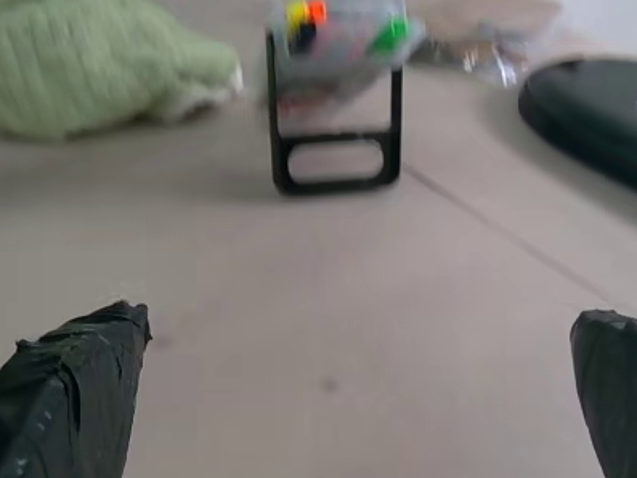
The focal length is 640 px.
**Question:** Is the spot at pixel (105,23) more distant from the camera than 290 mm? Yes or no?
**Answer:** yes

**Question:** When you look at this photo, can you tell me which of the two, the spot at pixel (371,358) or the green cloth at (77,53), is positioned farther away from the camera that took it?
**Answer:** the green cloth at (77,53)

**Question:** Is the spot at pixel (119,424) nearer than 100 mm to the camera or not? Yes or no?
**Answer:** yes

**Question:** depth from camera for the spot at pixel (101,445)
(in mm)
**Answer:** about 78 mm

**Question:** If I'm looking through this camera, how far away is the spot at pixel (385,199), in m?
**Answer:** about 0.35 m

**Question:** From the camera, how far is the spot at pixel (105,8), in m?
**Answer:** about 0.39 m

